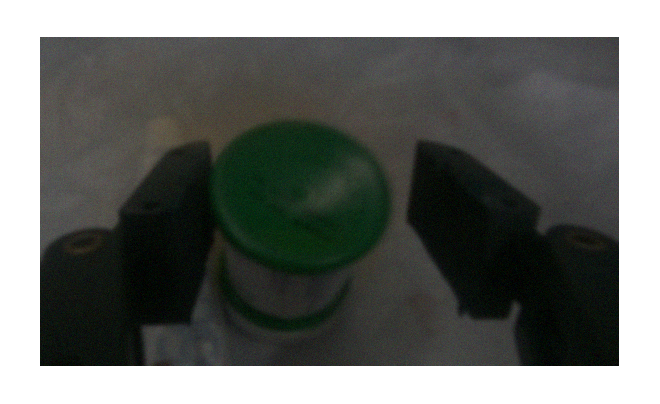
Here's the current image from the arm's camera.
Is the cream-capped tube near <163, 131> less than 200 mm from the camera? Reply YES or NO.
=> YES
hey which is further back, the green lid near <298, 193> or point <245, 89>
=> The more distant is point <245, 89>.
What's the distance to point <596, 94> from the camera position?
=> Its depth is about 206 mm.
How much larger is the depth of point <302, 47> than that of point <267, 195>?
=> It's 111 mm deeper.
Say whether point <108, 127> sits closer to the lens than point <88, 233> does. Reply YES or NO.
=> NO
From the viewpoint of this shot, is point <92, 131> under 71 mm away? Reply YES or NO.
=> NO
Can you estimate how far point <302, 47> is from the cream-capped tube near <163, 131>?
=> It's about 91 mm.
